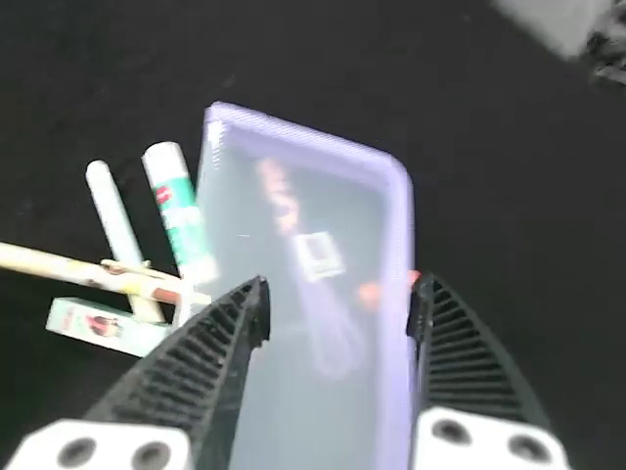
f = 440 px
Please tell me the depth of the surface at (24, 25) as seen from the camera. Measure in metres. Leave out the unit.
0.29
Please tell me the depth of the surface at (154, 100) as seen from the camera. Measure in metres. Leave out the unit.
0.29
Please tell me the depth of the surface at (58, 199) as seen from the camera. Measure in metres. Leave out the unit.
0.26
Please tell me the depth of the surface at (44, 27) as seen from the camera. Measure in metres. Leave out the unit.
0.29
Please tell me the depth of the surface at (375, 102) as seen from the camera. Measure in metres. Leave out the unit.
0.32
